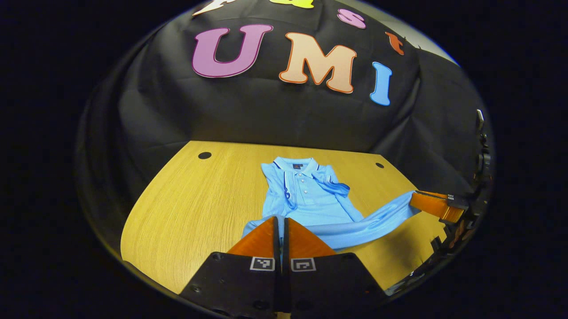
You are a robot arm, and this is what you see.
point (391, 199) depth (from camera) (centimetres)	38.4
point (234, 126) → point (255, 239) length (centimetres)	53.8
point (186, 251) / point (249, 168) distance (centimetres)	34.3
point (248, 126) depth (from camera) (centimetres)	55.3
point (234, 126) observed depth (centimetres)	54.4
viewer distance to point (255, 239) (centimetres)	9.6
